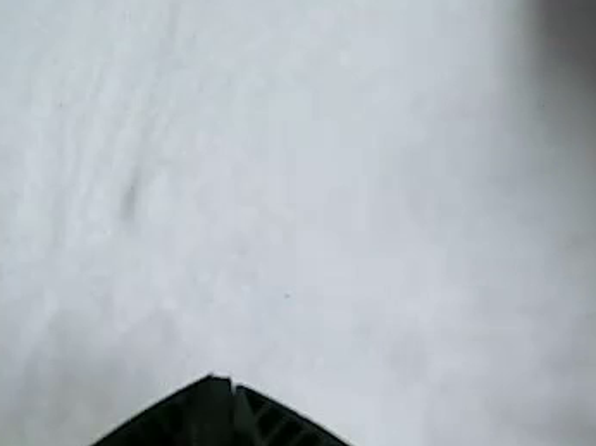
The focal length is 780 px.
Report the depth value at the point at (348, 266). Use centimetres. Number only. 19
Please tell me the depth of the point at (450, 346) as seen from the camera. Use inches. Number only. 7
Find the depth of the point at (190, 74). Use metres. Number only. 0.22
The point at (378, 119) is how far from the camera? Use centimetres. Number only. 21
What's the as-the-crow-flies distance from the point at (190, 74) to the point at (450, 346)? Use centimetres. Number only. 10
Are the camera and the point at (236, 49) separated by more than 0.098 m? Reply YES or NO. YES
